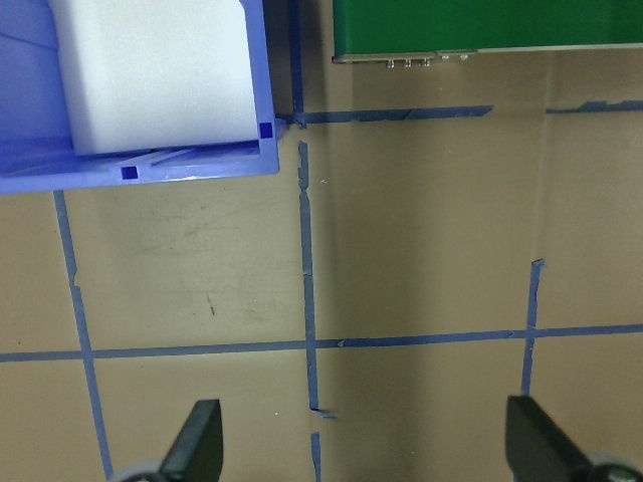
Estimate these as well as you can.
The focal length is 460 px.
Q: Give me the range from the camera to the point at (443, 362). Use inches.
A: 20.0
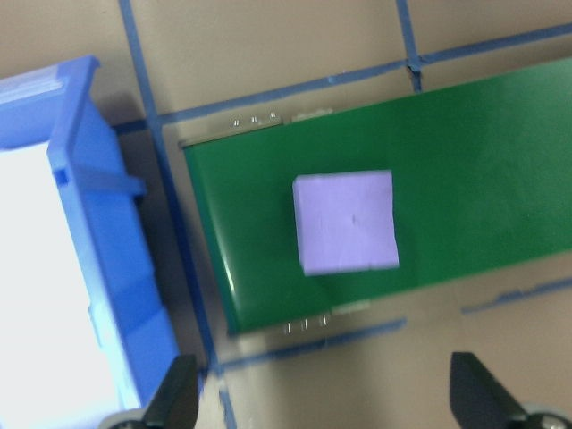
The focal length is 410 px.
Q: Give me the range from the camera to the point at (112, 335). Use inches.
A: 9.6
